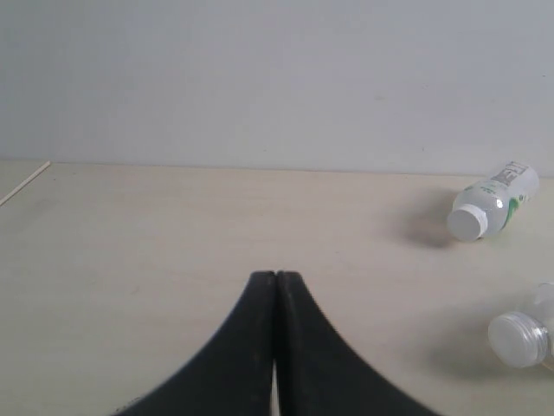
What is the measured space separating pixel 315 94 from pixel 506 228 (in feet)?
1.047

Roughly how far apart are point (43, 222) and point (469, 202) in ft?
1.725

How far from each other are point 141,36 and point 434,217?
0.478 meters

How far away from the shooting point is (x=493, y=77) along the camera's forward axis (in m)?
0.626

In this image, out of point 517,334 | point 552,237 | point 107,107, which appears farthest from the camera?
point 107,107

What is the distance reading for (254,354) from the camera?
0.249ft

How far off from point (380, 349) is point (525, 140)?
476 millimetres

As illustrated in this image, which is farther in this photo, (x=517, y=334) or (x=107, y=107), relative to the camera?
(x=107, y=107)

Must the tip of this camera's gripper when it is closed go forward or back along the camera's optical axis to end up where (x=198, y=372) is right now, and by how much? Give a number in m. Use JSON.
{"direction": "back", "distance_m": 0.050}

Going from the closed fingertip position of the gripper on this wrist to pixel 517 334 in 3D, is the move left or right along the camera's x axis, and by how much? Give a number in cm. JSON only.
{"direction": "right", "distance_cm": 18.2}

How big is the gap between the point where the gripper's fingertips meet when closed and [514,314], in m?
0.299

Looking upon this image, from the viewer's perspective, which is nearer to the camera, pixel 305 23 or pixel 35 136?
pixel 305 23

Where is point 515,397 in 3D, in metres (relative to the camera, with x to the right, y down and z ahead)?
(0.186, 0.162, 0.333)

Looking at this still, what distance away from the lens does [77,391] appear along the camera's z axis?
1.095 feet

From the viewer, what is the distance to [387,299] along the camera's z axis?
1.407 feet

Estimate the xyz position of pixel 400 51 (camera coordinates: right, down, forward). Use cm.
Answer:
(17.7, -19.5, 61.0)

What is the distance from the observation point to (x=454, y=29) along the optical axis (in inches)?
23.36

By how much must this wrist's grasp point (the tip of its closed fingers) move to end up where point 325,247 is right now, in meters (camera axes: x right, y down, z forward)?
(0.058, 0.038, 0.389)

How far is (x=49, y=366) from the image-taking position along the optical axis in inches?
13.92

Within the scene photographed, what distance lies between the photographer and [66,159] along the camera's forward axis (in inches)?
28.03

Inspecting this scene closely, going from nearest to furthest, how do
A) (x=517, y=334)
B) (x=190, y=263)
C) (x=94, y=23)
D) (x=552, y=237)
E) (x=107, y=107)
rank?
(x=517, y=334) < (x=190, y=263) < (x=552, y=237) < (x=94, y=23) < (x=107, y=107)

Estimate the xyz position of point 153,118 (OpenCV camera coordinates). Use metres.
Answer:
(-0.191, -0.110, 0.671)

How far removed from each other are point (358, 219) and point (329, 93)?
0.663ft

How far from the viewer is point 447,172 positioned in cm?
70.4

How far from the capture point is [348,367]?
72 millimetres

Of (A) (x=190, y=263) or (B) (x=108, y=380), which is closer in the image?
(B) (x=108, y=380)

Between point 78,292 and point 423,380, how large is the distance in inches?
13.09
